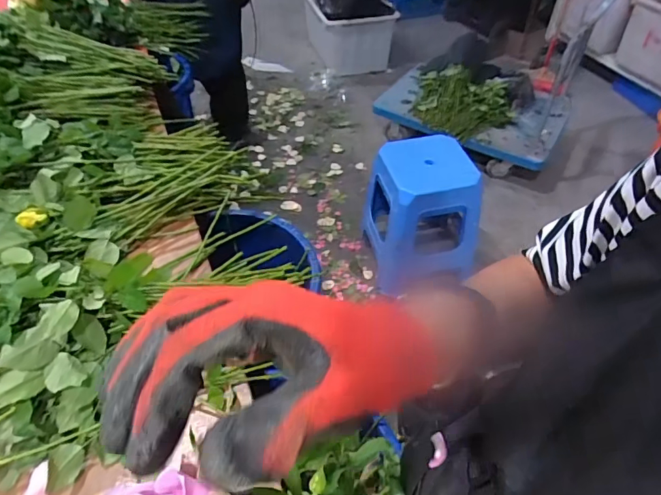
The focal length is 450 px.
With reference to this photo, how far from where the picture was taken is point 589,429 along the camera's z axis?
245 millimetres

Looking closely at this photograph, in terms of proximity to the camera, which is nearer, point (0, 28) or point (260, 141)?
point (0, 28)

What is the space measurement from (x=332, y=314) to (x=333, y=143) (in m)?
2.351

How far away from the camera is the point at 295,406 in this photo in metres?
0.175

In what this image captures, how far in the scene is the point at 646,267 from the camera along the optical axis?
0.787 feet

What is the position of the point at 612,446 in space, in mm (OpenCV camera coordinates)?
(147, 104, 227)

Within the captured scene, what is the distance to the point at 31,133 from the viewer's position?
0.953 metres

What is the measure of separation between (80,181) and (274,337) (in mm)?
855

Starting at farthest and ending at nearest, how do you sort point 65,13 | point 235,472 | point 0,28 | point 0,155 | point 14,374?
point 65,13
point 0,28
point 0,155
point 14,374
point 235,472

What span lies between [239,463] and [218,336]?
49 millimetres

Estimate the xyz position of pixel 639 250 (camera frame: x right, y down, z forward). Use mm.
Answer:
(176, 2, 246)

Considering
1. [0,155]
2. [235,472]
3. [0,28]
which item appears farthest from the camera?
[0,28]

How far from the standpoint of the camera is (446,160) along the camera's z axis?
1632 mm

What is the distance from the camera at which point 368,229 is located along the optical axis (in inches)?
75.39

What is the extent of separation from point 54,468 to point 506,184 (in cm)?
239.6

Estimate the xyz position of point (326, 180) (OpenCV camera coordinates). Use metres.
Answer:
(-0.016, -0.328, 2.221)

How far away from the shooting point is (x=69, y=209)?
85.2 cm

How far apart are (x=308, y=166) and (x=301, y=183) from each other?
16.3 centimetres

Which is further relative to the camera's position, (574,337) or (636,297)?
(574,337)

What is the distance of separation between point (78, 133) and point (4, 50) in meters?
0.427

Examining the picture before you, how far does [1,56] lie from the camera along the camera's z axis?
118.2cm

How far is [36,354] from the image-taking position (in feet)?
1.971

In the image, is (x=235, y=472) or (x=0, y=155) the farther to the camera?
(x=0, y=155)
